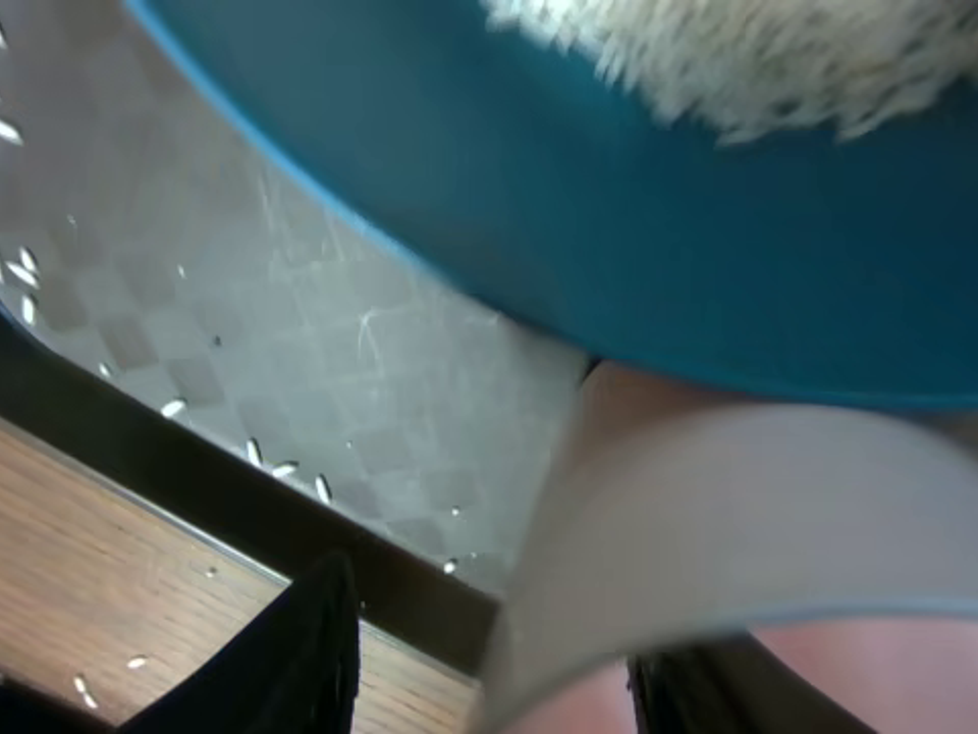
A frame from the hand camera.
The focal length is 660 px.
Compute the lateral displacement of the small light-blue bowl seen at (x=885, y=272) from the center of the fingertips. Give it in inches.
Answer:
2.3 inches to the right
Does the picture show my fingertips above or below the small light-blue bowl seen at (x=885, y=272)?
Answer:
below
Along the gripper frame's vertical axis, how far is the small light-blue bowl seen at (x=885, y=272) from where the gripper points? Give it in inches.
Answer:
1.7 inches up
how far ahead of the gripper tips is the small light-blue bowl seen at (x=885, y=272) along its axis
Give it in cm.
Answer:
1.9 centimeters
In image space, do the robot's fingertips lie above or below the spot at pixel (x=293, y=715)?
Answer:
above
